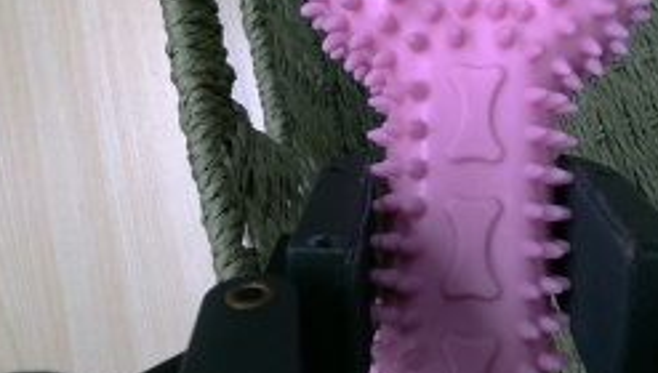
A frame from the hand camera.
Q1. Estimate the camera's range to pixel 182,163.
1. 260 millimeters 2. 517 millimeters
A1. 1.

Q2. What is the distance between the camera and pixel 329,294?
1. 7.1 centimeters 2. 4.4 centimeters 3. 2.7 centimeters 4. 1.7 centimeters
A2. 1.

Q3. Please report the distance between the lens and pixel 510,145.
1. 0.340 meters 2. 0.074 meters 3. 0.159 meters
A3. 2.

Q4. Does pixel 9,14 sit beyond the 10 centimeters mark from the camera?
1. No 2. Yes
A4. 2.

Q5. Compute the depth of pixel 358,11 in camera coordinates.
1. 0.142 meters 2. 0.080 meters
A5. 2.

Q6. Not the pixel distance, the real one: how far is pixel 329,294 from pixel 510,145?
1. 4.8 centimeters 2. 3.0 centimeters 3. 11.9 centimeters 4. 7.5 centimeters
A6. 2.

